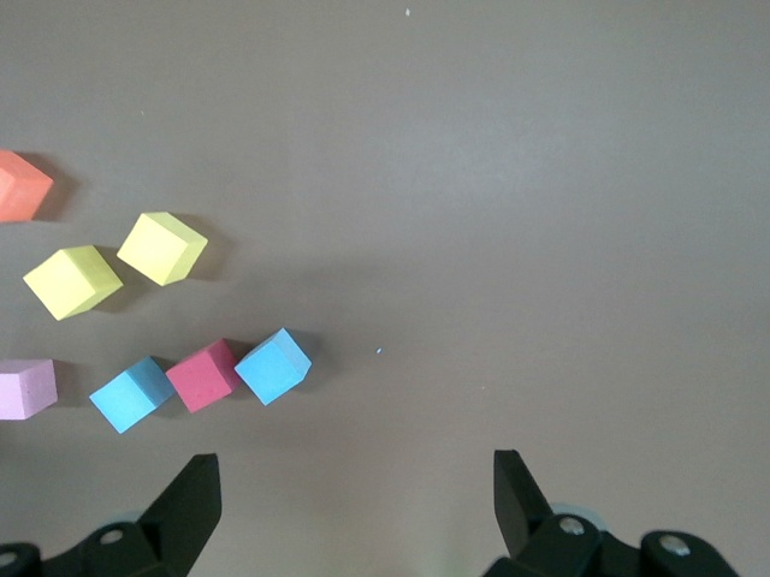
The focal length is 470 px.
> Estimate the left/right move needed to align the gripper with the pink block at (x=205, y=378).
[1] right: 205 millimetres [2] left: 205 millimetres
2
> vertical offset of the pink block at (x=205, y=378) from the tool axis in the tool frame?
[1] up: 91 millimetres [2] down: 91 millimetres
2
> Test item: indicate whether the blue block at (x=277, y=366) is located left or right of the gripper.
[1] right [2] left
2
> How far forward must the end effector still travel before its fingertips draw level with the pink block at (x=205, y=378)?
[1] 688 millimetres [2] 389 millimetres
2
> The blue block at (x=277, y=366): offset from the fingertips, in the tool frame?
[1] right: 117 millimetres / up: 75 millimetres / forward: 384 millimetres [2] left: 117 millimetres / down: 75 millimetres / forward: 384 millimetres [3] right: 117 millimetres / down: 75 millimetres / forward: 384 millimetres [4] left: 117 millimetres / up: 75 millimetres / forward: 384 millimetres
2
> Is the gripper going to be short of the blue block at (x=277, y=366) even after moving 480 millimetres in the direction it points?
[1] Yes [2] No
2
